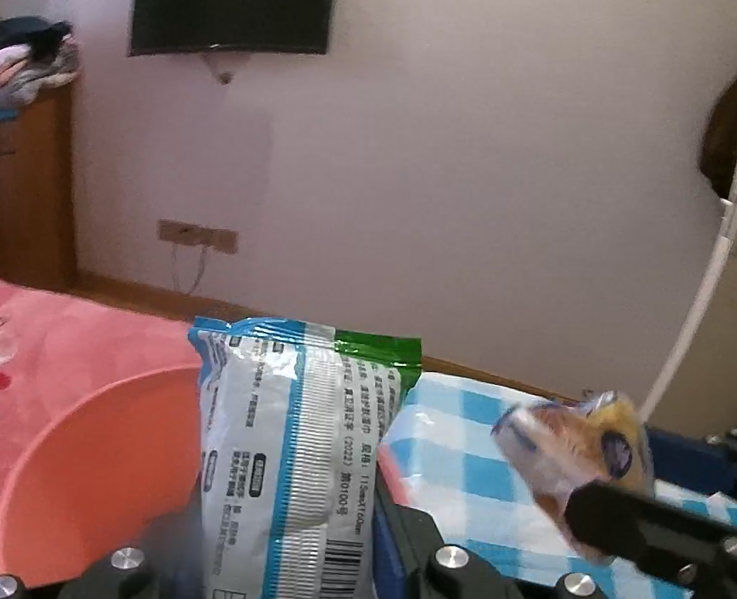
Q1. Where in the image can you see a pink bucket? (Use "can't see it" if it's out of view.)
A1. (83,470)

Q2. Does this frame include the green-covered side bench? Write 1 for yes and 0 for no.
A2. 0

Q3. Give a pixel on a crumpled yellow wrapper, and its distance along the optical axis in millimetres. (Use "can't see it" if it's out of view.)
A3. (580,449), 120 millimetres

Q4. depth of the blue checked bench at (496,491)
Use a full sentence. (Use "can't see it" if it's out of view.)
A4. The distance between the camera and the blue checked bench at (496,491) comes out to 389 millimetres.

Q5. Would you say the spot at (212,333) sits under 60 millimetres away from the camera? Write 1 for yes and 0 for no.
A5. 0

